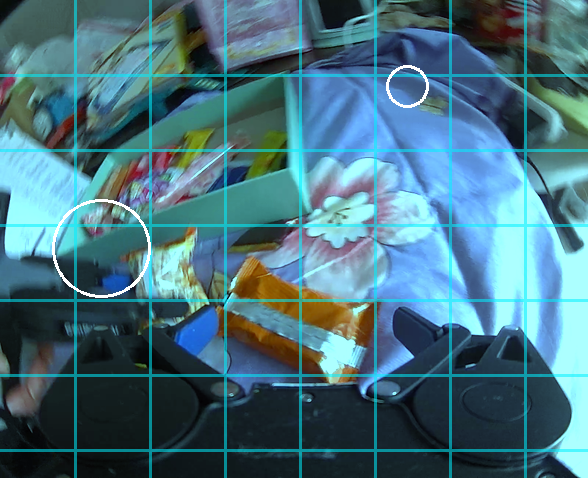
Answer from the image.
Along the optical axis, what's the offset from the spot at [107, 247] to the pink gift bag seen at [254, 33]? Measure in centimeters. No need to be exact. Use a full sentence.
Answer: With the spot at [107, 247] set to zero depth, the pink gift bag seen at [254, 33] sits at 18 cm.
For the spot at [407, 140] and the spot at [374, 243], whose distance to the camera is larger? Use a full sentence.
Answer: Comparing the spot at [407, 140] with the spot at [374, 243], the object at greater depth is the spot at [407, 140].
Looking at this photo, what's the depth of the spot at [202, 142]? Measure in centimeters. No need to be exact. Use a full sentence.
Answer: The depth of the spot at [202, 142] is 38 cm.
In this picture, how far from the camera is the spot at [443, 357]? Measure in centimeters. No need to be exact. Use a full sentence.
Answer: Relative to the camera, the spot at [443, 357] sits at a depth of 6 cm.
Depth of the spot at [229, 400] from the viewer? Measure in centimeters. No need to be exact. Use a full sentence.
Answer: The spot at [229, 400] appears at a camera distance of 5 cm.
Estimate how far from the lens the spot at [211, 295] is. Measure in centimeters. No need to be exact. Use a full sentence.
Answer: In this image, the depth of the spot at [211, 295] is roughly 24 cm.
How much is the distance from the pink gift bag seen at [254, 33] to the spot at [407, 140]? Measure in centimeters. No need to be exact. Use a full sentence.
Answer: The 3D distance between the pink gift bag seen at [254, 33] and the spot at [407, 140] comes to 43 cm.
